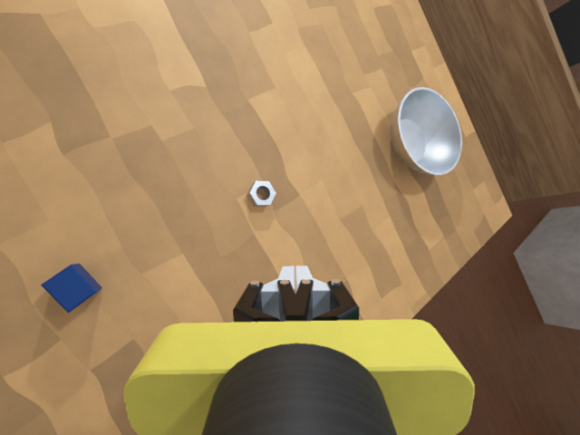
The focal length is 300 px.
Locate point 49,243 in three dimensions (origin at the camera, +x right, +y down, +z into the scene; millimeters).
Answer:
(-200, 21, 245)

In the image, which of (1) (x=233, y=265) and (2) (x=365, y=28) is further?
(2) (x=365, y=28)

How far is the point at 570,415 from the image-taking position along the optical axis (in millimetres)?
1795

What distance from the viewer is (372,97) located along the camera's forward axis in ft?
1.375

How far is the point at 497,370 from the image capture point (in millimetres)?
1554

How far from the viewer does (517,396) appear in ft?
5.246

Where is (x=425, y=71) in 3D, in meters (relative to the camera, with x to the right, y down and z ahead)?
(0.218, -0.235, 0.475)

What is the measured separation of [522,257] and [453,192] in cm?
165.1

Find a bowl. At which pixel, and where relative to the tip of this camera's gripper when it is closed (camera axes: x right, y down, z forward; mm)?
[426,132], offset (204, -167, 271)

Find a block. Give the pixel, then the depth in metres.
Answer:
(72, 286), 0.221 metres

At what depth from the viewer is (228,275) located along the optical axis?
305 millimetres

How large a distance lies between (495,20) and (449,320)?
1336 millimetres

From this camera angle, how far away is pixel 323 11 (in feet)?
1.308

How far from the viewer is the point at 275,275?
327mm

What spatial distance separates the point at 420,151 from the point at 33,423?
51.6 centimetres

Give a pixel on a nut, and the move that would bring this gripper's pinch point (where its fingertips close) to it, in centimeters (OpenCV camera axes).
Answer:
[265,188], offset (-3.0, -7.0, 14.8)

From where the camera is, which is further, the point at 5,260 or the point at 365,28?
the point at 365,28

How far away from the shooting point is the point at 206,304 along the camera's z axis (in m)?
0.293

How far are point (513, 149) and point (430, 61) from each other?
0.250m

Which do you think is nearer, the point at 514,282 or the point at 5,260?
the point at 5,260
